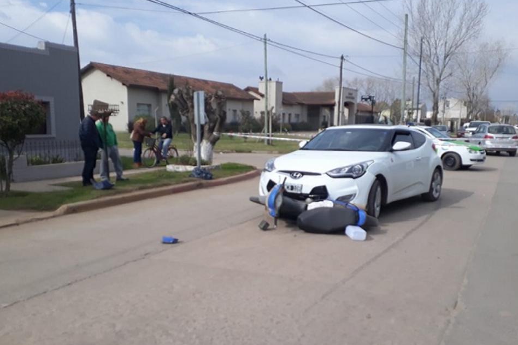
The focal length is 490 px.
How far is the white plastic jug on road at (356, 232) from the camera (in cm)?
698.0
